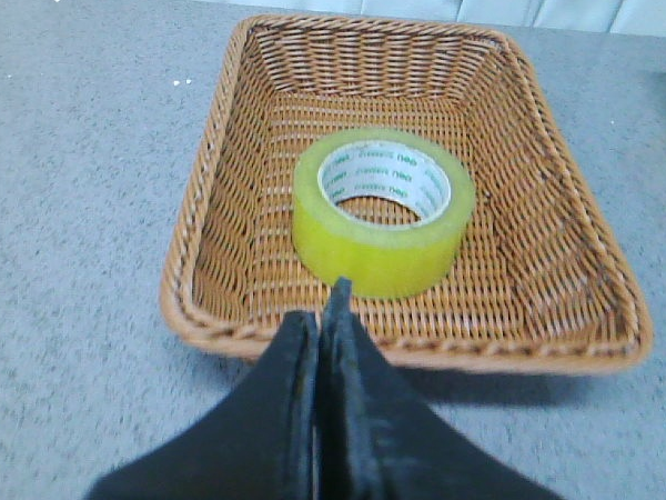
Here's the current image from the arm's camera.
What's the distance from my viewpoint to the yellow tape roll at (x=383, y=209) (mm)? I'd estimate 390 millimeters.
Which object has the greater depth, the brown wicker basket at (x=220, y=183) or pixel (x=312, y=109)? I think pixel (x=312, y=109).
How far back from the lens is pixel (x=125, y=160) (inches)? Its depth is about 16.6 inches.
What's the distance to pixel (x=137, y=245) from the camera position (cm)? Somewhere near 36.3 centimeters.
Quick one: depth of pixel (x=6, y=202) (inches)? Its depth is about 14.9 inches.
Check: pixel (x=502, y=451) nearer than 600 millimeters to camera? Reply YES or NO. YES
